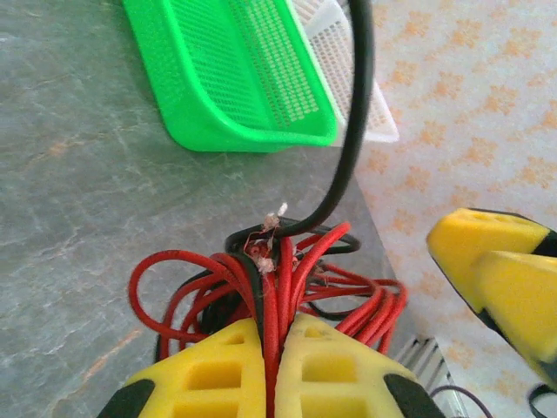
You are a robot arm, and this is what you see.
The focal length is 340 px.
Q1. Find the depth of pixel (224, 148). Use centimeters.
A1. 39.3 centimeters

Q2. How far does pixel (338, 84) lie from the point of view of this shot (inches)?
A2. 29.0 inches

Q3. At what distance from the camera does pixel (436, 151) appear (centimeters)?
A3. 67.8 centimeters

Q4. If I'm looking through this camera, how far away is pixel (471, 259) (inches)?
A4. 7.0 inches

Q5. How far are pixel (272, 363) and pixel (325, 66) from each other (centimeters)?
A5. 77.1 centimeters

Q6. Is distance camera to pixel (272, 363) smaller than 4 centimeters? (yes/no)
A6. no

